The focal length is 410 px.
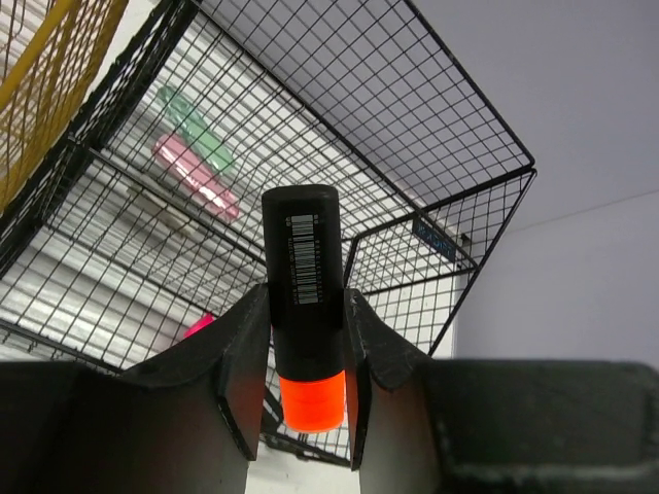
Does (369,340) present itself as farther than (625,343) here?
No

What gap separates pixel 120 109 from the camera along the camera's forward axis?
328mm

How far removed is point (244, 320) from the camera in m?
0.107

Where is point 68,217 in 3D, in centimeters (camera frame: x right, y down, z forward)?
(-18.8, -2.5, 29.8)

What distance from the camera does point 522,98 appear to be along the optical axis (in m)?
0.439

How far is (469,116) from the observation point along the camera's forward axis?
475mm

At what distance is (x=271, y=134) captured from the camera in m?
0.449

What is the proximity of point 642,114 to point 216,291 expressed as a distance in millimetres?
474

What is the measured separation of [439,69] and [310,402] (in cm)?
39.6

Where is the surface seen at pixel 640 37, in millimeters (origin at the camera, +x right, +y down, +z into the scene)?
(288, -192, 361)

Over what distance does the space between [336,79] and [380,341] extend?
1.410 feet

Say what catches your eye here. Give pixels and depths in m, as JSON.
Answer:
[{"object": "orange highlighter", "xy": [304, 279], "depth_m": 0.133}]

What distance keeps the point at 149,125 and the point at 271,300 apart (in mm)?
275

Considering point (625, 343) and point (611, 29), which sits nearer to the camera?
point (611, 29)

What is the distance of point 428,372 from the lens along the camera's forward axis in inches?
1.46

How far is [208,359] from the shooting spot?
0.081 meters

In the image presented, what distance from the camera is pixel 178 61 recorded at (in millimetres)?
389

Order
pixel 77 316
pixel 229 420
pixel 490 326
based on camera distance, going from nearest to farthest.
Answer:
1. pixel 229 420
2. pixel 77 316
3. pixel 490 326
